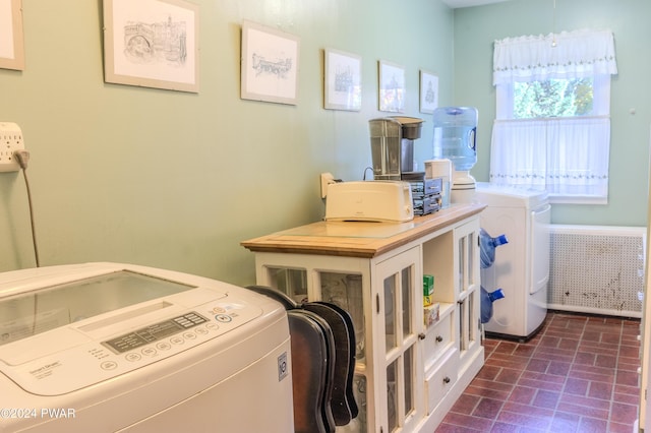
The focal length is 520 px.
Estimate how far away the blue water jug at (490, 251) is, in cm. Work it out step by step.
Edges: (483, 228), (483, 269)
Physical size: about 26.3 cm
Apparent size = 269 - 228 = 41 px
Distance from the camera = focal length * physical size / apparent size = 520 * 26.3 / 41 = 333.6 cm
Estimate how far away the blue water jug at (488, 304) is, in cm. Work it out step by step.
Edges: (482, 286), (481, 324)
Physical size: about 24.7 cm
Apparent size = sqrt((482 - 481)^2 + (324 - 286)^2) = 38 px
Distance from the camera = focal length * physical size / apparent size = 520 * 24.7 / 38 = 338.0 cm
